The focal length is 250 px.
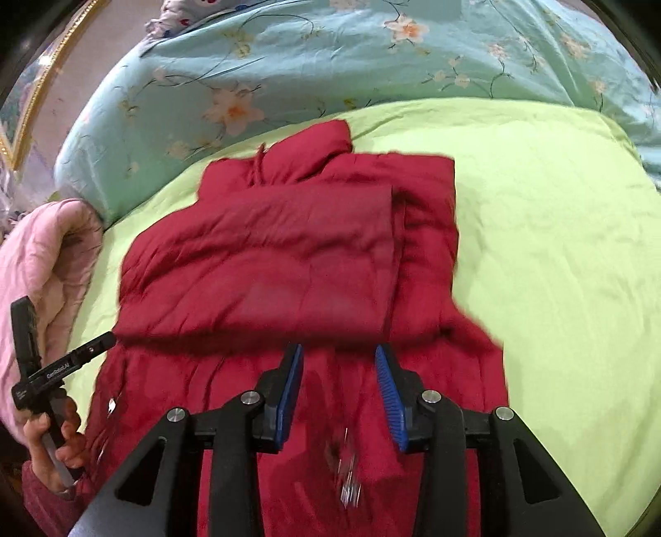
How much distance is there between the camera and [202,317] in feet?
0.590

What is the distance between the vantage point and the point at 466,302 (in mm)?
183

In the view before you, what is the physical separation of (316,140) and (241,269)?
21.5 centimetres

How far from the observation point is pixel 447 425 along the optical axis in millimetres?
60

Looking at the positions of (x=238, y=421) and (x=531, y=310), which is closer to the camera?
(x=238, y=421)

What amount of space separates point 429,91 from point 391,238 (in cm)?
35.1

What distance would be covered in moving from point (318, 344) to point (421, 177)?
14.9 centimetres

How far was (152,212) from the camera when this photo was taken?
1.514ft

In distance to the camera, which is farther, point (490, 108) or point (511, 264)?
point (490, 108)

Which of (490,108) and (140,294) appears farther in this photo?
(490,108)

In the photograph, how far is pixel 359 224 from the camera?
0.166 m

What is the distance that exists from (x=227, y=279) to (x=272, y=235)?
4.9 cm

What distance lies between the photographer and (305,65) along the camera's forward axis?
0.943 ft

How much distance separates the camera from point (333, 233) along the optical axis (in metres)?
0.170

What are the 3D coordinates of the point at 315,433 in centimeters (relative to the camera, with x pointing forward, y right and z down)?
(13.2, -1.2, 9.0)

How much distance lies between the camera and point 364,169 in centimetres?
18.8

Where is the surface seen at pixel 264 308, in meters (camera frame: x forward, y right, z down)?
(0.162, -0.046, 0.017)

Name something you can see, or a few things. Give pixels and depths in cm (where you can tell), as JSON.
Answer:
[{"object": "green sheet", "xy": [558, 248]}, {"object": "jacket", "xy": [269, 256], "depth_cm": 18.2}]
